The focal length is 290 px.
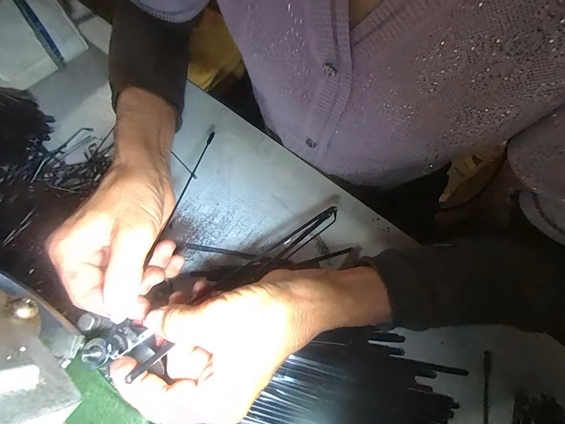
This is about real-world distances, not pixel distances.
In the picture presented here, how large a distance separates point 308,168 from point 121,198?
6.93 inches

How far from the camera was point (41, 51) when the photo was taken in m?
0.330

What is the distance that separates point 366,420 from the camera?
0.213 meters

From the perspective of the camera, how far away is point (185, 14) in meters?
0.280

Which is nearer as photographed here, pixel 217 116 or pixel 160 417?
pixel 160 417

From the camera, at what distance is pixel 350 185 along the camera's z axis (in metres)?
0.301

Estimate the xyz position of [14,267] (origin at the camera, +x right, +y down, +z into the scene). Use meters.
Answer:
(-0.232, 0.048, 0.247)

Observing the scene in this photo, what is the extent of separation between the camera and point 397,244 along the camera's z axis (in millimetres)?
264

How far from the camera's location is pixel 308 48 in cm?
19.3

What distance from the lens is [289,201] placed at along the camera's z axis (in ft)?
0.944

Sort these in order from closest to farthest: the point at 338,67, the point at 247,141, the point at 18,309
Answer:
the point at 18,309 < the point at 338,67 < the point at 247,141

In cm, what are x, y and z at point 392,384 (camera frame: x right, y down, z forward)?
(8.7, 13.6, 22.6)

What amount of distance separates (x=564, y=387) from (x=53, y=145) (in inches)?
20.43

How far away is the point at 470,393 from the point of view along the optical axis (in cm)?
22.3

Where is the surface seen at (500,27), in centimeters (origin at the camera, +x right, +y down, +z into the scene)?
(10.5, -8.9, 13.7)

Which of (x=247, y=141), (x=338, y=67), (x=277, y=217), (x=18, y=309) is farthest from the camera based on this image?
(x=247, y=141)

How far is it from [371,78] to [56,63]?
375 mm

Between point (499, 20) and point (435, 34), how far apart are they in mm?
28

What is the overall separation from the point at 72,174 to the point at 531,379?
0.453 meters

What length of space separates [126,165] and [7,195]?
0.190 metres

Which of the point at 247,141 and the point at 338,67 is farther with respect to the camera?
the point at 247,141

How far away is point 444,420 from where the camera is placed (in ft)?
0.707

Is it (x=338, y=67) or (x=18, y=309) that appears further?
(x=338, y=67)
